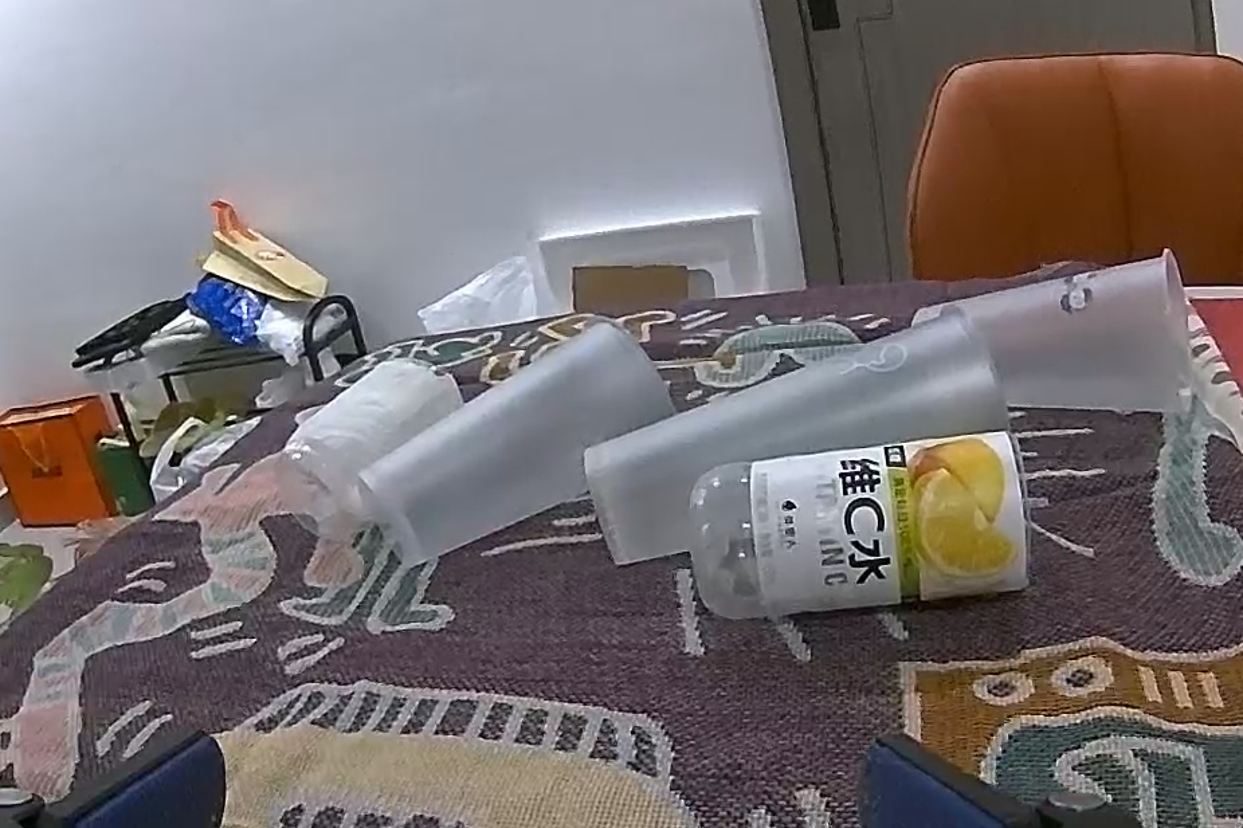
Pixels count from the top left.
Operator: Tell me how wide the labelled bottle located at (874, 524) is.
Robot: 6cm.
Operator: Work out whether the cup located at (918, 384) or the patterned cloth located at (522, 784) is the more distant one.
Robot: The cup.
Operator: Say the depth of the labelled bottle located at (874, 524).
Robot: 35cm.
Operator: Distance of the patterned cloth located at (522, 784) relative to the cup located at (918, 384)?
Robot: 23cm.
